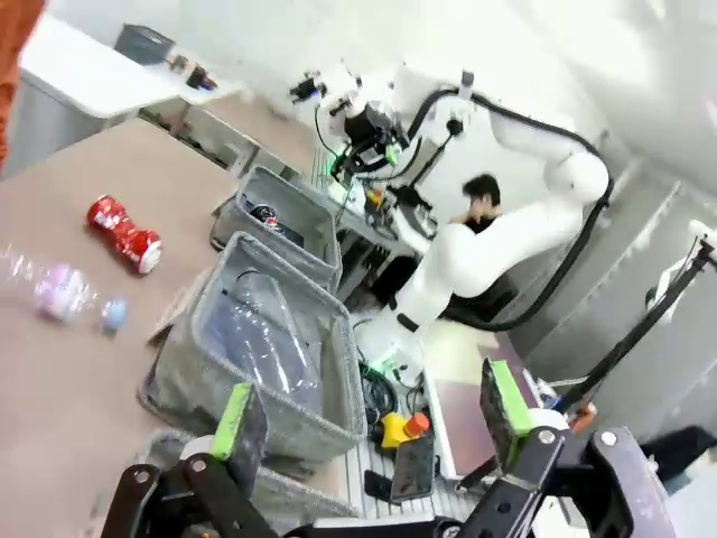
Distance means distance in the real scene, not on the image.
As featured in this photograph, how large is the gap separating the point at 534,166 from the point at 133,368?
3678mm

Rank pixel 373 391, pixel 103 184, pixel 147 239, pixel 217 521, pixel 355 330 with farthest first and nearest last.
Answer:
pixel 355 330 → pixel 373 391 → pixel 103 184 → pixel 147 239 → pixel 217 521

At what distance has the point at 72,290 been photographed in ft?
1.131

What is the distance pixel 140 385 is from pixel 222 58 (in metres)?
3.262

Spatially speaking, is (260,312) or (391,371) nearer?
(260,312)

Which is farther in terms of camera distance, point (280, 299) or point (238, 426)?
point (280, 299)

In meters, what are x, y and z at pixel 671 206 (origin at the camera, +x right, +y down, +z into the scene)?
(2.499, -0.550, 2.523)

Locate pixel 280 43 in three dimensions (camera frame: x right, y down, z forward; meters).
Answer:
(-0.621, -1.860, 2.846)

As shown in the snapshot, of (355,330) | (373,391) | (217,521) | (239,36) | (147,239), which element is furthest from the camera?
(239,36)

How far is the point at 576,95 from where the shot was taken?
302.5 cm

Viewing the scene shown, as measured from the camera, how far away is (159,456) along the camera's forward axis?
284 millimetres

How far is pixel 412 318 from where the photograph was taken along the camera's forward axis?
3.013 ft

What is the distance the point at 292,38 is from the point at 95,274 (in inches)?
120.08

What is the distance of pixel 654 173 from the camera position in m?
2.768

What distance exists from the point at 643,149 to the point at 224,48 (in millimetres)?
3684

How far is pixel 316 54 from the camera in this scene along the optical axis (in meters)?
2.911

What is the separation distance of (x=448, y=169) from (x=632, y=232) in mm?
1665

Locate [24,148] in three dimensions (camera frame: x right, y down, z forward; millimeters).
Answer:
(-950, -362, 831)

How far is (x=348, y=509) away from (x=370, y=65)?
3247mm

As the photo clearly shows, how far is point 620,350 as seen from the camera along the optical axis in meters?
0.536

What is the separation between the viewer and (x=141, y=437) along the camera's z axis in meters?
0.333

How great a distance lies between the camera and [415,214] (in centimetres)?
259.0

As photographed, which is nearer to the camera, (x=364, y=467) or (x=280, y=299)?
(x=280, y=299)
